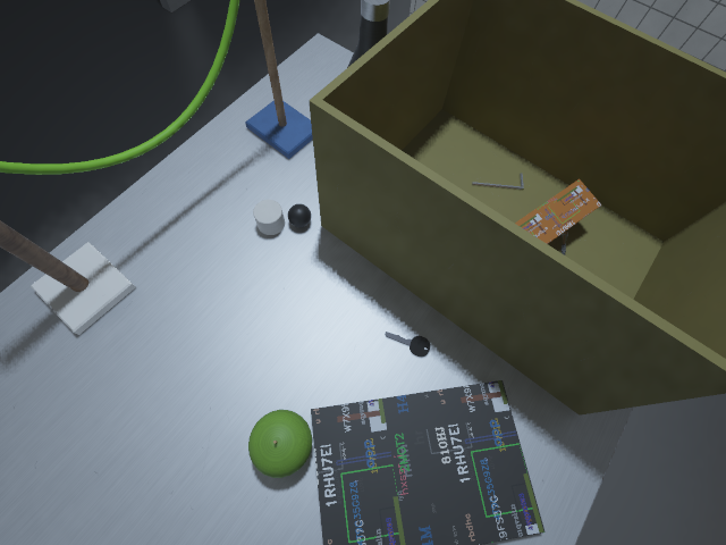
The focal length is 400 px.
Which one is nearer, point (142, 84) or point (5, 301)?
point (5, 301)

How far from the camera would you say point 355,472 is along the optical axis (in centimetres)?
42.5

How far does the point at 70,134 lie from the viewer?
153.5cm

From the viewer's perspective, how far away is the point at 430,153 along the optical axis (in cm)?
61.6

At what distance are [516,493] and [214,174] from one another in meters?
0.559

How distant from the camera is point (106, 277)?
0.499 m

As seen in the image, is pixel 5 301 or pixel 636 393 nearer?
pixel 636 393

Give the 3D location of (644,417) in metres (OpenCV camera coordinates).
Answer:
(0.848, 0.435, 1.205)

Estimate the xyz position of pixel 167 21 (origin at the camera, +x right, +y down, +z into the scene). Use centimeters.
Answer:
(-88.8, -114.0, 181.7)

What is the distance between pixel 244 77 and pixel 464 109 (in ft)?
4.528

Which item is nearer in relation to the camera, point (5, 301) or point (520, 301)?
point (520, 301)

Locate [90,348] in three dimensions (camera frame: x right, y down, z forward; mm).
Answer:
(-326, 90, 478)

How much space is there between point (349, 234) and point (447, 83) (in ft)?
0.944

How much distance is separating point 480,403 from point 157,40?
2.039 m

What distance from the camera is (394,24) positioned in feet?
6.161

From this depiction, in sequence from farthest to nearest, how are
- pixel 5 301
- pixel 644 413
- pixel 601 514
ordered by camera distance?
pixel 644 413, pixel 601 514, pixel 5 301

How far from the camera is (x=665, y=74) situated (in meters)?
0.425

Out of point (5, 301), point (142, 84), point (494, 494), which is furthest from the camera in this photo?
point (142, 84)

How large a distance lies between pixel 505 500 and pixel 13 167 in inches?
22.27

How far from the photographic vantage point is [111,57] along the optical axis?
1710mm

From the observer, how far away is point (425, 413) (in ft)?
1.485

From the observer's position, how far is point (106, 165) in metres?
0.416

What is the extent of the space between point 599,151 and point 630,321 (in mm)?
328
